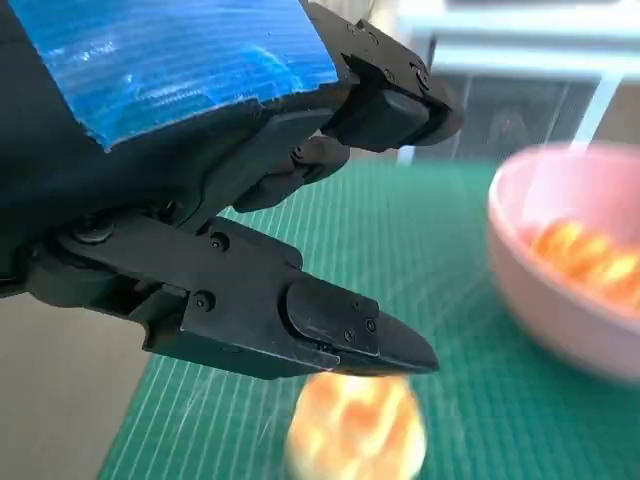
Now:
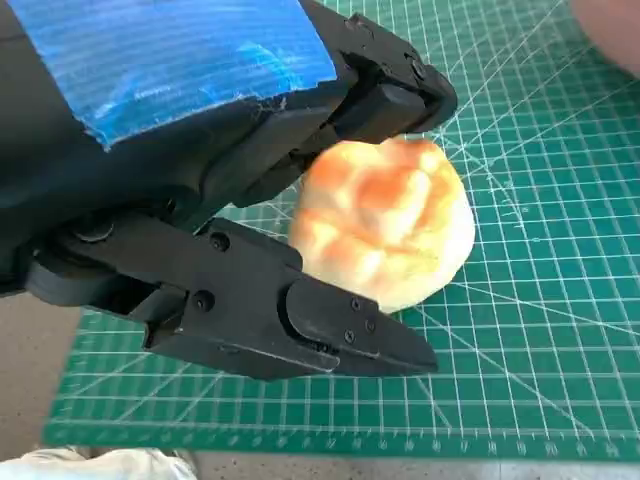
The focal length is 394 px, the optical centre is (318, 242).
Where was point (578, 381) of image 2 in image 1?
out of view
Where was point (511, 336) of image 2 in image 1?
out of view
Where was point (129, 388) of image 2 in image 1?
out of view
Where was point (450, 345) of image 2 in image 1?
out of view
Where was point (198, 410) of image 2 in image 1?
out of view
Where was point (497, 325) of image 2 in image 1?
out of view
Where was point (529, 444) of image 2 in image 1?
out of view
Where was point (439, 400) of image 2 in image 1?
out of view
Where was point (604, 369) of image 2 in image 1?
out of view
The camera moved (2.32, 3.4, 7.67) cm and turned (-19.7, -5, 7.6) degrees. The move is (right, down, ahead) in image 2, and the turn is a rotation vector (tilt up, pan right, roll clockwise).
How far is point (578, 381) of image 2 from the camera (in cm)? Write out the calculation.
In image 1: out of view, so can't triangulate
Depth by eye ≈ 14.5 cm
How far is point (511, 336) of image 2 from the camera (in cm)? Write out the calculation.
In image 1: out of view, so can't triangulate
Depth by eye ≈ 15.6 cm
